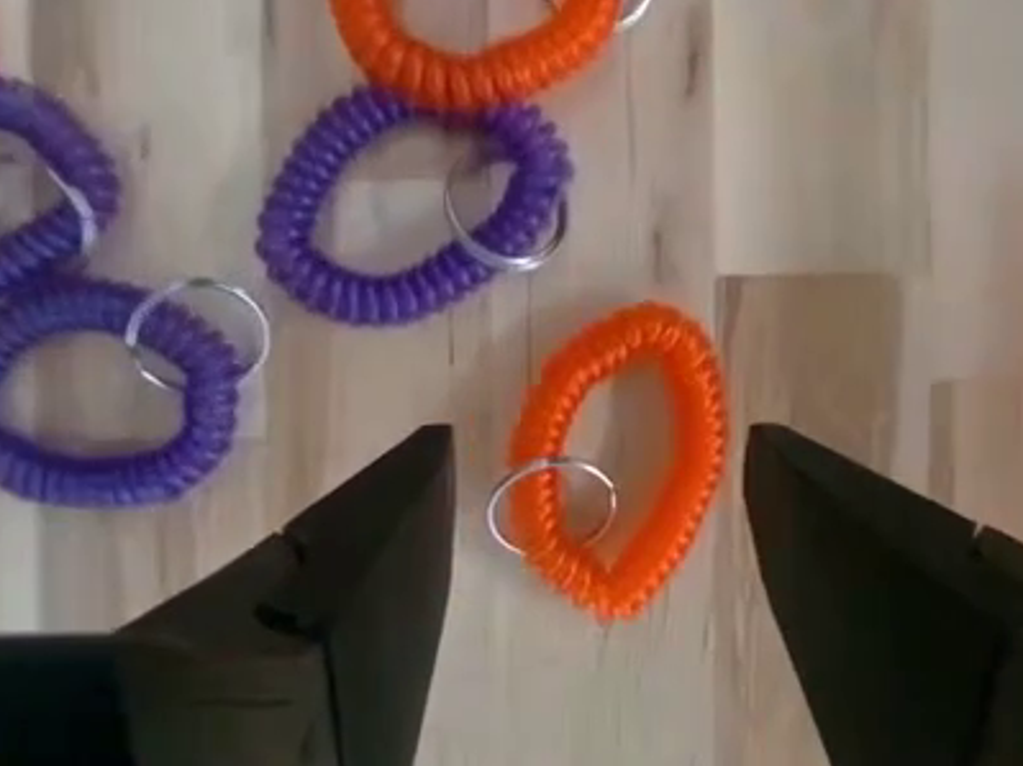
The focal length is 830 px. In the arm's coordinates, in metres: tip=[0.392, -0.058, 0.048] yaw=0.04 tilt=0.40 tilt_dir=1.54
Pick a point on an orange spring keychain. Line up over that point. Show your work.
Orange spring keychain: pixel (616, 449)
Spot straight below the gripper: (578, 426)
Error right in the picture ≈ 0.008 m
Error up in the picture ≈ -0.005 m
Picture right, in the arm's axes = (cos(yaw), sin(yaw)) = (cos(0.04), sin(0.04)) = (0.999, 0.040)
Picture up, in the arm's axes = (-sin(yaw), cos(yaw)) = (-0.040, 0.999)
Move = error right × picture right + error up × picture up = 0.008 × (0.999, 0.040) + (-0.005) × (-0.040, 0.999) = (0.008, -0.005) m
New position = tip + move = (0.392, -0.058) + (0.008, -0.005) = (0.400, -0.063) m
Distance to move = √(0.008² + (-0.005)²) = 0.009 m
Lined up to begin with (within 0.02 m)? 0.009 < 0.02, so yes
